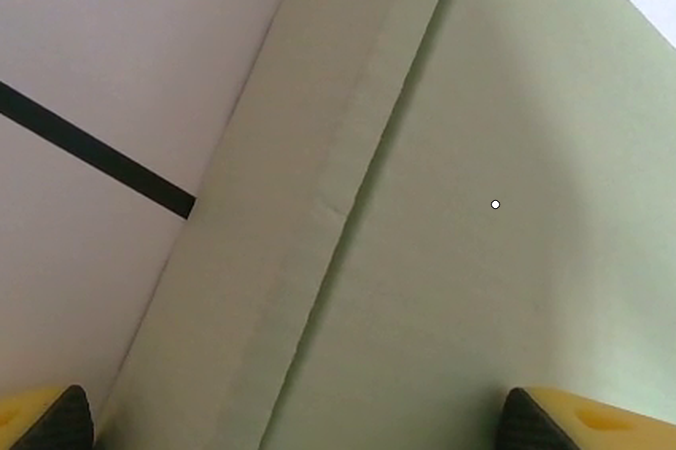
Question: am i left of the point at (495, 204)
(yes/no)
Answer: Yes.

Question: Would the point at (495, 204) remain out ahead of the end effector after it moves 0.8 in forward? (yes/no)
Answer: No.

